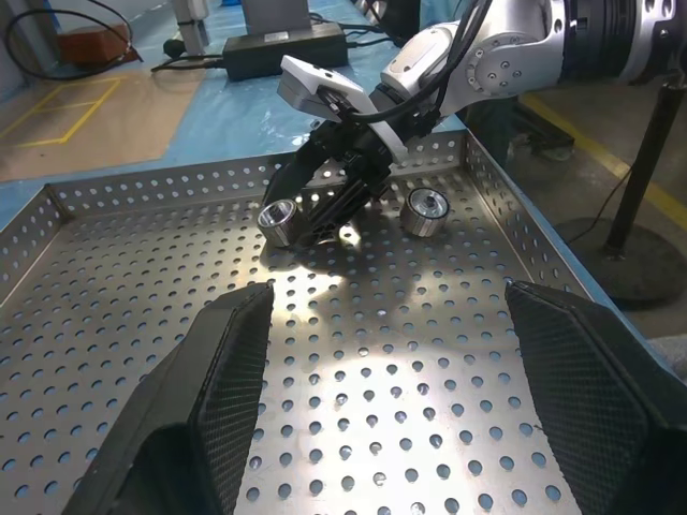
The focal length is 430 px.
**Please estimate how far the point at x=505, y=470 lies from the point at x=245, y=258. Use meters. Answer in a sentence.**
The vector from the point at x=505, y=470 to the point at x=245, y=258 has a length of 0.229 meters.

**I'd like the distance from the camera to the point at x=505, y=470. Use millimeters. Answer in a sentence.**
From where the picture was taken, the point at x=505, y=470 is about 185 millimeters away.

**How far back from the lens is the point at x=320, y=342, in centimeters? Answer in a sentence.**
Seen from the camera, the point at x=320, y=342 lies at a depth of 25.5 centimeters.

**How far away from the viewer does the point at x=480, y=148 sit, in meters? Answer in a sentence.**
In this image, the depth of the point at x=480, y=148 is roughly 0.361 meters.

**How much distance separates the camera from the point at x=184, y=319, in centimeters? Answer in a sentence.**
From the lens, the point at x=184, y=319 is about 28.7 centimeters away.

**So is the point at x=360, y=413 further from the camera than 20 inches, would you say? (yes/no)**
No.

